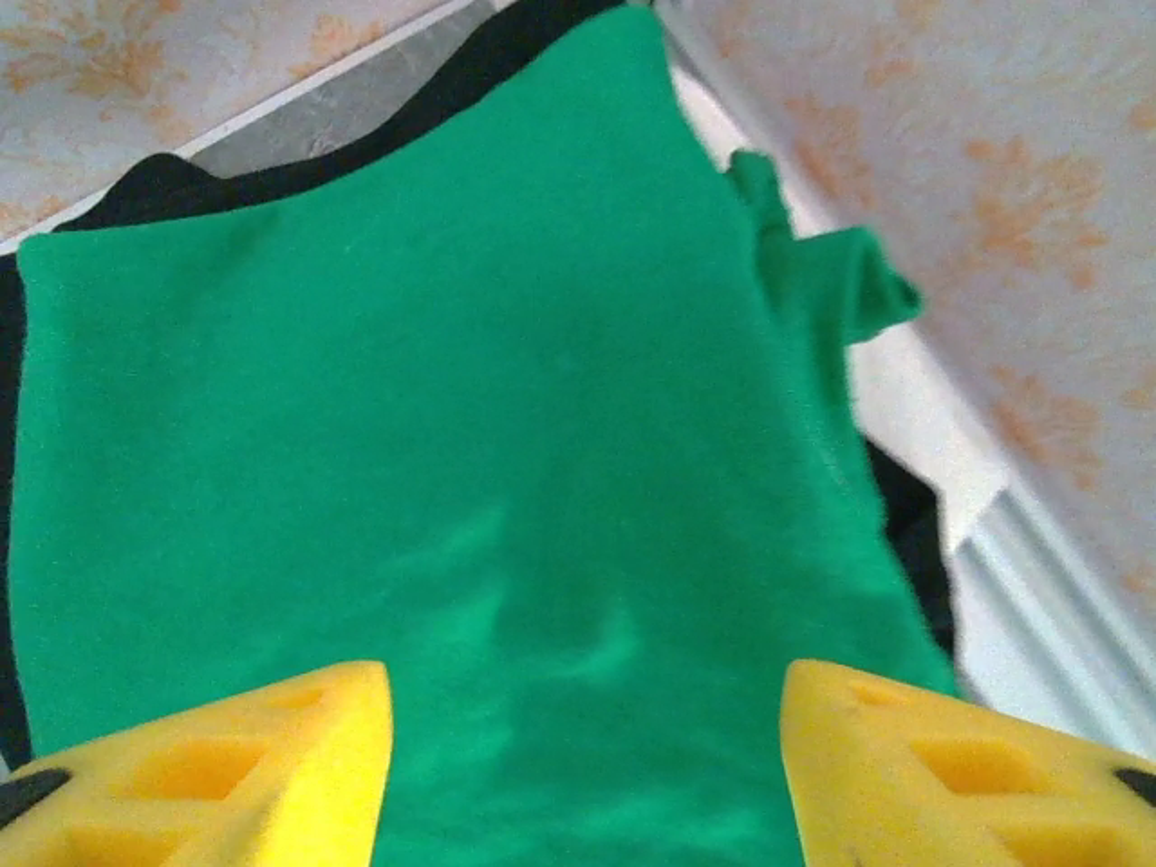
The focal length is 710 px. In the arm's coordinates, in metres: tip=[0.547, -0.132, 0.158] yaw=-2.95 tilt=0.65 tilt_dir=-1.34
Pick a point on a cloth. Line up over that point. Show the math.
Cloth: at (495, 49)
Going straight down, the gripper lands at: (596, 642)
Error right in the picture ≈ -0.027 m
Error up in the picture ≈ 0.152 m
Picture right, in the arm's axes = (cos(yaw), sin(yaw)) = (cos(-2.95), sin(-2.95)) = (-0.982, -0.190)
Picture up, in the arm's axes = (-sin(yaw), cos(yaw)) = (0.190, -0.982)
Move = error right · picture right + error up · picture up = -0.027 · (-0.982, -0.190) + 0.152 · (0.190, -0.982) = (0.055, -0.144) m
New position = tip + move = (0.547, -0.132) + (0.055, -0.144) = (0.602, -0.276) m
Distance to move = √(0.055² + (-0.144)²) = 0.154 m
Lined up before moving (within 0.02 m)? 0.154 ≥ 0.02, so no
